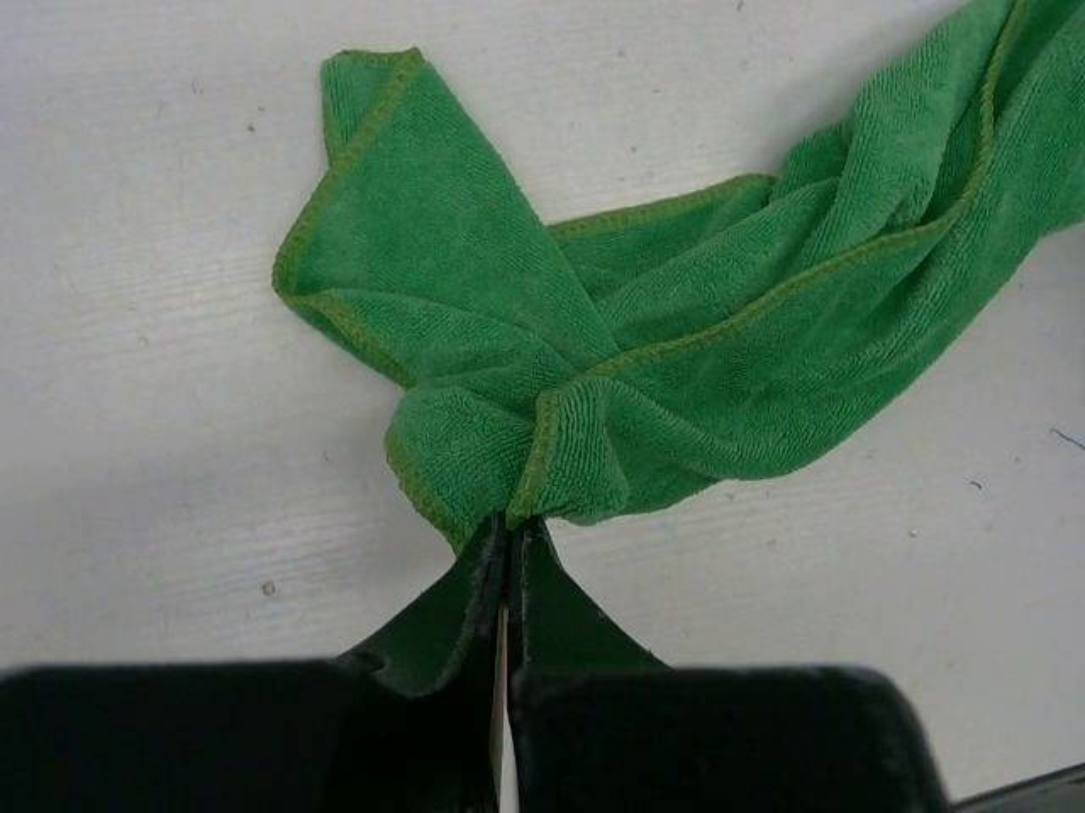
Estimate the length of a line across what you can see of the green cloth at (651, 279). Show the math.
Real size ~ 24.0 cm
Edge pixels: (294, 309), (1031, 248)
Size in pixels = sqrt((1031 - 294)**2 + (309 - 248)**2) = 740 px
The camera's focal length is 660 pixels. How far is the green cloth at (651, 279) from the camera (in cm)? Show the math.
Depth = focal length * real size / size in pixels = 660 * 24.0 / 740 = 21.4 cm
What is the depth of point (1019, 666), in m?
0.26
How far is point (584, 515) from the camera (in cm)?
18.2
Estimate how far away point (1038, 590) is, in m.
0.26
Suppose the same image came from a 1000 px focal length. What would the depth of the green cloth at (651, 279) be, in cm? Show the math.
Depth = focal length * real size / size in pixels = 1000 * 24.0 / 740 = 32.4 cm
